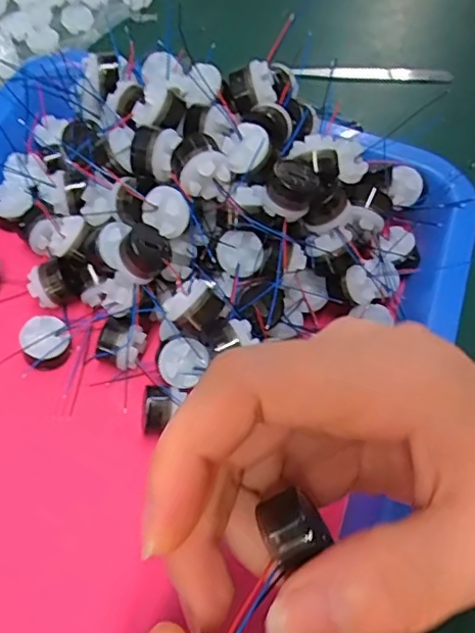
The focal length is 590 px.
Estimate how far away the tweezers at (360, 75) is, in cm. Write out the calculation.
Edge pixels: (291, 72), (453, 77)
Physical size across the view ≈ 11.0 cm
Size in the image = √((453 - 291)² + (77 - 72)²) = 162 px
Depth = focal length · physical size / size in the image = 590 · 11.0 / 162 = 40.1 cm
